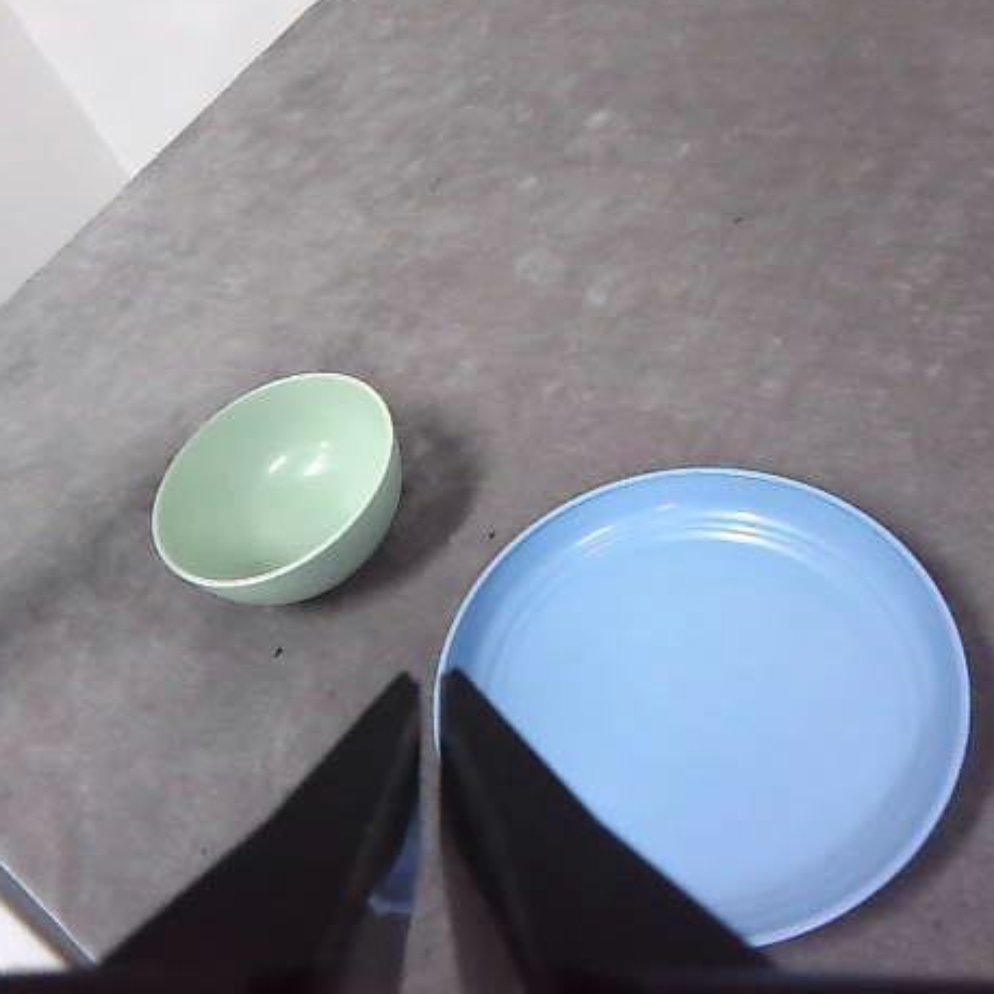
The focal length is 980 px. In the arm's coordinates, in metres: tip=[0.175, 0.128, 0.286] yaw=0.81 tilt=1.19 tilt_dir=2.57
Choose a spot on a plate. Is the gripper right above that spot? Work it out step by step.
Plate: at (712, 693)
Going straight down, the gripper lands: below the image
Error right in the image ≈ 0.012 m
Error up in the image ≈ 0.145 m
Image right, in the arm's axes = (cos(yaw), sin(yaw)) = (cos(0.81), sin(0.81)) = (0.689, 0.724)
Image up, in the arm's axes = (-sin(yaw), cos(yaw)) = (-0.724, 0.689)
Move = error right × image right + error up × image up = 0.012 × (0.689, 0.724) + 0.145 × (-0.724, 0.689) = (-0.097, 0.109) m
New position = tip + move = (0.175, 0.128) + (-0.097, 0.109) = (0.078, 0.237) m
Length of the move = √((-0.097)² + 0.109²) = 0.146 m
Lined up (within 0.02 m)? 0.146 ≥ 0.02, so no
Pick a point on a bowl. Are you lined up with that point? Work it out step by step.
Bowl: at (281, 489)
Going straight down, the gripper lands: below the image
Error right in the image ≈ -0.196 m
Error up in the image ≈ 0.317 m
Image right, in the arm's axes = (cos(yaw), sin(yaw)) = (cos(0.81), sin(0.81)) = (0.689, 0.724)
Image up, in the arm's axes = (-sin(yaw), cos(yaw)) = (-0.724, 0.689)
Move = error right × image right + error up × image up = -0.196 × (0.689, 0.724) + 0.317 × (-0.724, 0.689) = (-0.365, 0.077) m
New position = tip + move = (0.175, 0.128) + (-0.365, 0.077) = (-0.190, 0.205) m
Length of the move = √((-0.365)² + 0.077²) = 0.373 m
Lined up (within 0.02 m)? 0.373 ≥ 0.02, so no
